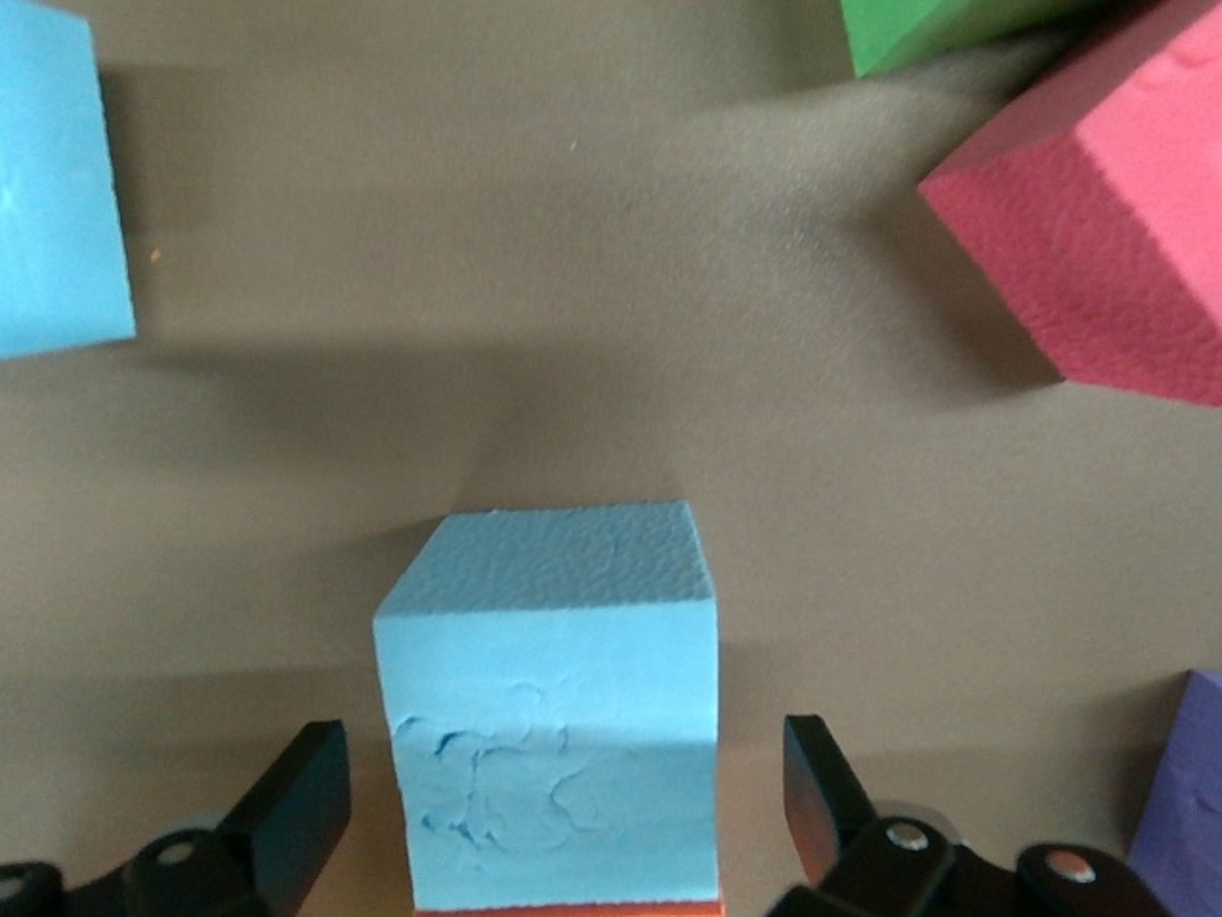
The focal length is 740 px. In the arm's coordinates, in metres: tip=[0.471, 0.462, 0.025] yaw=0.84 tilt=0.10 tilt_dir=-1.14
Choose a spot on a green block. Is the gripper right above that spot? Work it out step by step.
Green block: pixel (892, 33)
Going straight down, the gripper lands at: (566, 730)
Error right in the picture: about 0.064 m
Error up in the picture: about 0.141 m
Picture right, in the arm's axes = (cos(yaw), sin(yaw)) = (cos(0.84), sin(0.84)) = (0.667, 0.745)
Picture up, in the arm's axes = (-sin(yaw), cos(yaw)) = (-0.745, 0.667)
Move = error right * picture right + error up * picture up = 0.064 * (0.667, 0.745) + 0.141 * (-0.745, 0.667) = (-0.062, 0.142) m
New position = tip + move = (0.471, 0.462) + (-0.062, 0.142) = (0.409, 0.604) m
Length of the move = sqrt((-0.062)^2 + 0.142^2) = 0.155 m
Lined up (within 0.02 m)? 0.155 >= 0.02, so no
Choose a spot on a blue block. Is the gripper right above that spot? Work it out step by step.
Blue block: pixel (545, 639)
Going straight down, the gripper lands at: (566, 730)
Error right in the picture: about 0.000 m
Error up in the picture: about 0.038 m
Picture right, in the arm's axes = (cos(yaw), sin(yaw)) = (cos(0.84), sin(0.84)) = (0.667, 0.745)
Picture up, in the arm's axes = (-sin(yaw), cos(yaw)) = (-0.745, 0.667)
Move = error right * picture right + error up * picture up = 0.000 * (0.667, 0.745) + 0.038 * (-0.745, 0.667) = (-0.028, 0.025) m
New position = tip + move = (0.471, 0.462) + (-0.028, 0.025) = (0.443, 0.487) m
Length of the move = sqrt((-0.028)^2 + 0.025^2) = 0.038 m
Lined up (within 0.02 m)? 0.038 >= 0.02, so no
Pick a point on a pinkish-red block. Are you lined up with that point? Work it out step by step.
Pinkish-red block: pixel (1083, 199)
Going straight down, the gripper lands at: (566, 730)
Error right in the picture: about 0.087 m
Error up in the picture: about 0.108 m
Picture right, in the arm's axes = (cos(yaw), sin(yaw)) = (cos(0.84), sin(0.84)) = (0.667, 0.745)
Picture up, in the arm's axes = (-sin(yaw), cos(yaw)) = (-0.745, 0.667)
Move = error right * picture right + error up * picture up = 0.087 * (0.667, 0.745) + 0.108 * (-0.745, 0.667) = (-0.022, 0.137) m
New position = tip + move = (0.471, 0.462) + (-0.022, 0.137) = (0.449, 0.599) m
Length of the move = sqrt((-0.022)^2 + 0.137^2) = 0.139 m
Lined up (within 0.02 m)? 0.139 >= 0.02, so no
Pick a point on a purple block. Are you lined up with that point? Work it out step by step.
Purple block: pixel (1177, 849)
Going straight down, the gripper lands at: (566, 730)
Error right in the picture: about 0.152 m
Error up in the picture: about -0.045 m
Picture right, in the arm's axes = (cos(yaw), sin(yaw)) = (cos(0.84), sin(0.84)) = (0.667, 0.745)
Picture up, in the arm's axes = (-sin(yaw), cos(yaw)) = (-0.745, 0.667)
Move = error right * picture right + error up * picture up = 0.152 * (0.667, 0.745) + (-0.045) * (-0.745, 0.667) = (0.135, 0.083) m
New position = tip + move = (0.471, 0.462) + (0.135, 0.083) = (0.606, 0.545) m
Length of the move = sqrt(0.135^2 + 0.083^2) = 0.158 m
Lined up (within 0.02 m)? 0.158 >= 0.02, so no
